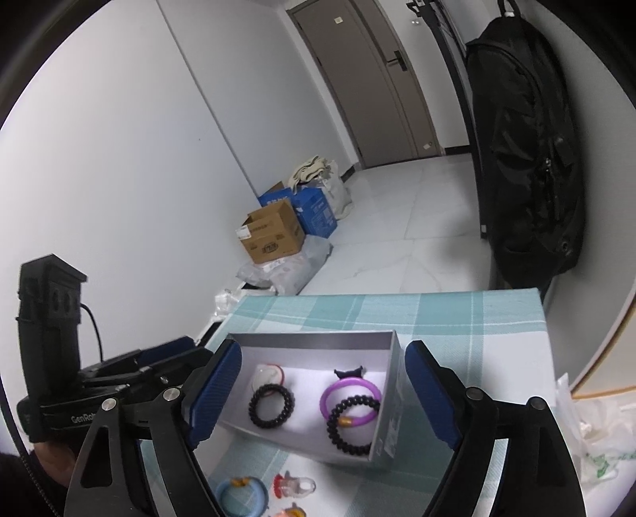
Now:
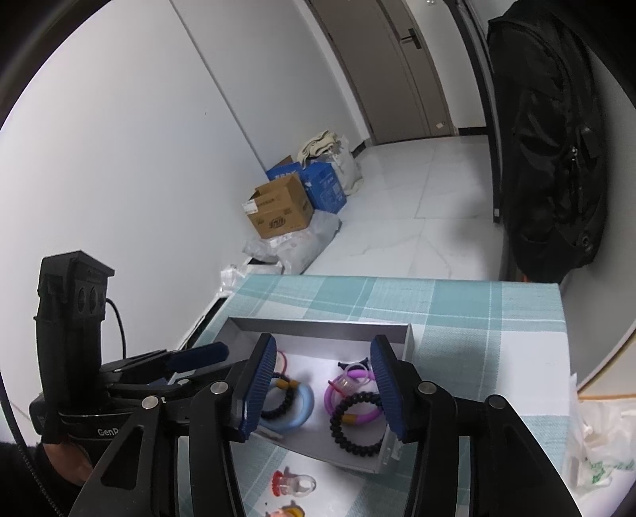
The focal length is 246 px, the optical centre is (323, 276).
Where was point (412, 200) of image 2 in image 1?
[401, 222]
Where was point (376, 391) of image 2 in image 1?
[369, 394]
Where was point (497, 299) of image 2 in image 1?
[479, 306]
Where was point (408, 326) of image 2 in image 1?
[393, 333]
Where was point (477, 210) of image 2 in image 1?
[464, 227]
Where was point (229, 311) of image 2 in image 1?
[227, 330]
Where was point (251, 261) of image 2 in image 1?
[244, 286]
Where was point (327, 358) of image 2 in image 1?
[320, 367]
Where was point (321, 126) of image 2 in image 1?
[311, 151]
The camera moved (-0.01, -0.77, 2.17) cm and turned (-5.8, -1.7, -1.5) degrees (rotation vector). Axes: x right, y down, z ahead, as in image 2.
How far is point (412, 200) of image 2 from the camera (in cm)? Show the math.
Match in image 1: (401, 222)
Lens distortion: too large to triangulate
Depth ≈ 118.0 cm
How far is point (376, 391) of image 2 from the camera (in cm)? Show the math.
Match in image 1: (369, 394)
Lens distortion: too large to triangulate
Depth ≈ 17.3 cm
